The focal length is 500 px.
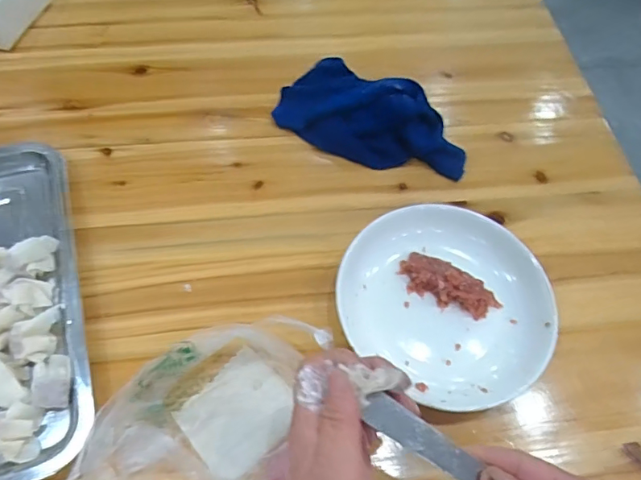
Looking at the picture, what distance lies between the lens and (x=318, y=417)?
10.93 inches

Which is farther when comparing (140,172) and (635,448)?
(140,172)

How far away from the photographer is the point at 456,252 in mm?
441

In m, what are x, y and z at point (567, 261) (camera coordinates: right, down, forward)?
(0.232, 0.020, 0.467)

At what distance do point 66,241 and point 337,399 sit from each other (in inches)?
11.19

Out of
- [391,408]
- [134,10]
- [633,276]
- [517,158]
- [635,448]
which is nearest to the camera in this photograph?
[391,408]

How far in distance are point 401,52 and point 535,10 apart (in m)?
0.181

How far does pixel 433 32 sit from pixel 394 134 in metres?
0.210

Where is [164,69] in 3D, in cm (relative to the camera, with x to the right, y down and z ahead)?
(-17.7, -19.4, 56.6)

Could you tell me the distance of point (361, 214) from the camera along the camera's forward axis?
483mm

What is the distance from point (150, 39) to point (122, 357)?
394mm

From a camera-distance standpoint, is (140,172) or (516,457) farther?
(140,172)

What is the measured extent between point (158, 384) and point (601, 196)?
44.9 centimetres

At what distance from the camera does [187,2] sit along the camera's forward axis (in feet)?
2.068

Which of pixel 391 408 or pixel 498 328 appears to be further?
pixel 498 328

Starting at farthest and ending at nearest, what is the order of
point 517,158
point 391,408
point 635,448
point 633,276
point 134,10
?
point 134,10, point 517,158, point 633,276, point 635,448, point 391,408

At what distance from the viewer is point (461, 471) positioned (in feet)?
0.944

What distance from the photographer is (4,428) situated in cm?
34.6

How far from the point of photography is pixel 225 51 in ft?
1.950

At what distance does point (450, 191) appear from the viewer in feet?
1.644

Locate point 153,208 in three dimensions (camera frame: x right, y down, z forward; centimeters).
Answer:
(-15.9, -2.9, 47.2)

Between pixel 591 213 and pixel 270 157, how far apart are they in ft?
1.066

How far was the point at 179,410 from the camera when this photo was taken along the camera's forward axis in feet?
1.236
